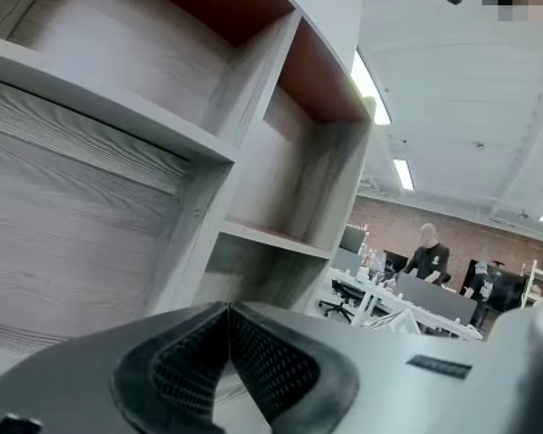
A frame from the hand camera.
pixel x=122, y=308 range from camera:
23.6 cm.
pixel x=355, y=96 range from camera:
31.0 cm.
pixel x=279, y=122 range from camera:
36.9 cm.
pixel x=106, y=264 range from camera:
20.9 cm.
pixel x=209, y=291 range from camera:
35.7 cm.
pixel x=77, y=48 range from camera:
11.8 cm.
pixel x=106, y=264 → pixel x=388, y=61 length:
250.0 cm.
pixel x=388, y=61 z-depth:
157.3 cm.
